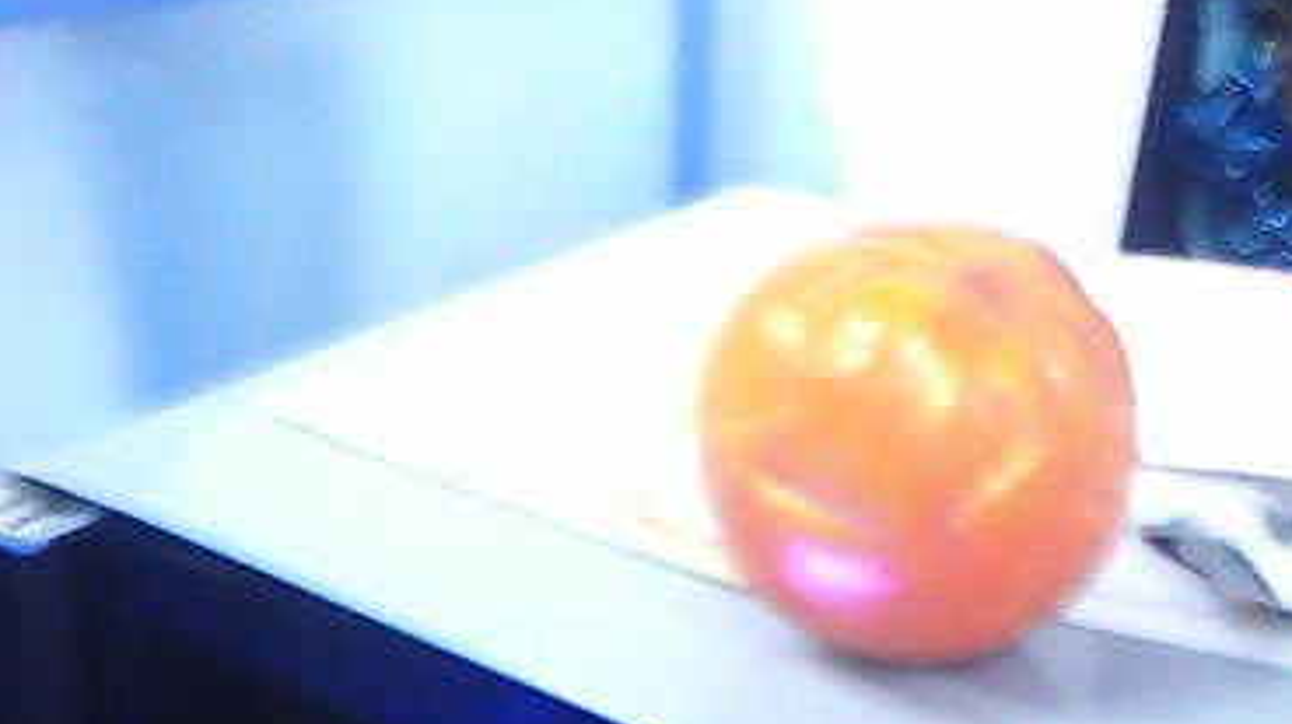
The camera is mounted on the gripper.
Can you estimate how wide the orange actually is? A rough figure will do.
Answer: Close to 7 cm.
